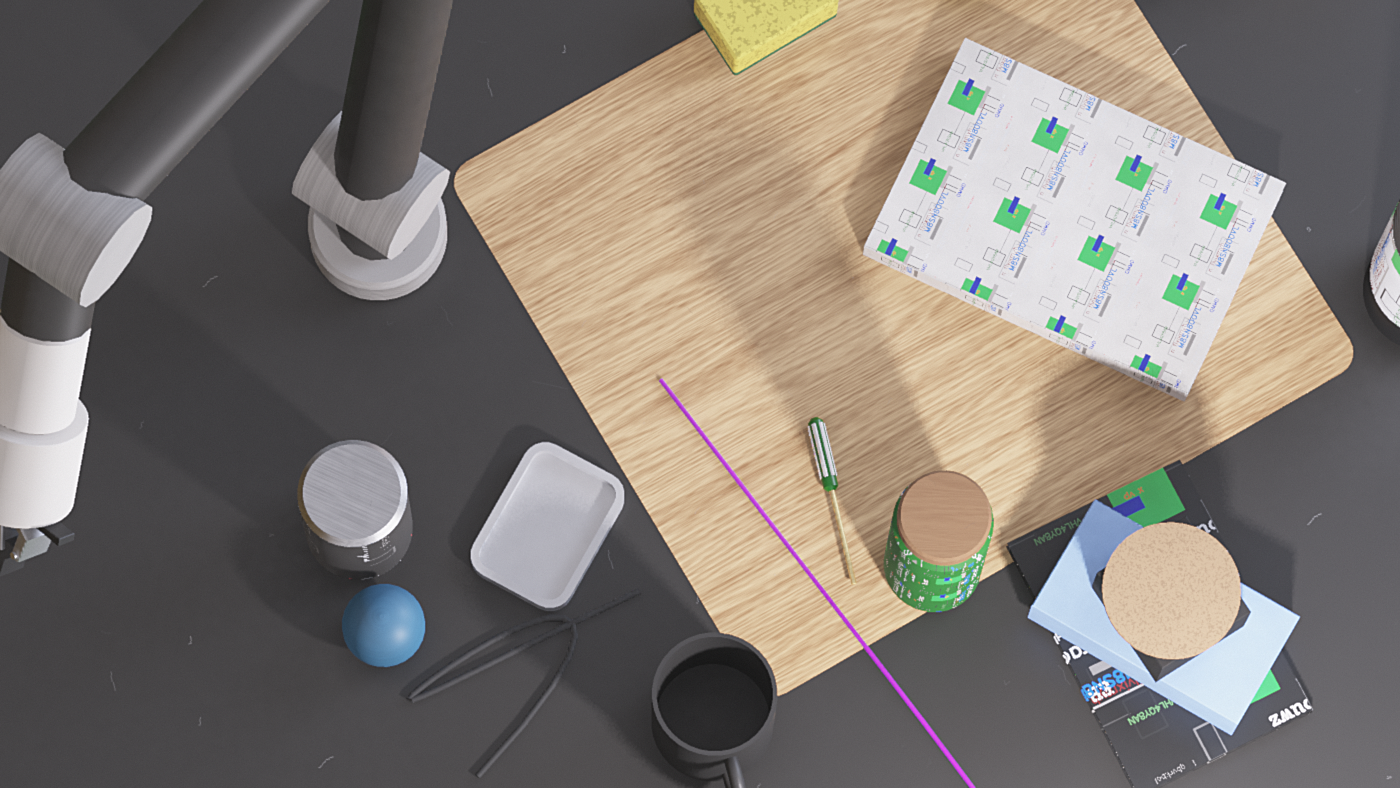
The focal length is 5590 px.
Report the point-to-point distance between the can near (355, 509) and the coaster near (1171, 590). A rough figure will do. The vector from the can near (355, 509) to the coaster near (1171, 590) has a length of 0.6 meters.
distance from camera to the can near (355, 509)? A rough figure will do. The can near (355, 509) sits 3.8 meters from the camera.
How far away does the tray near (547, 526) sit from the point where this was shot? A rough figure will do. The tray near (547, 526) sits 3.9 meters from the camera.
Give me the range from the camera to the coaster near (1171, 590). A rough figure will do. The distance between the lens and the coaster near (1171, 590) is 3.8 meters.
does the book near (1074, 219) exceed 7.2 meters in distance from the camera no
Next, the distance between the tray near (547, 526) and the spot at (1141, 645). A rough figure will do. As the crow flies, the tray near (547, 526) to the spot at (1141, 645) is 0.4 meters.
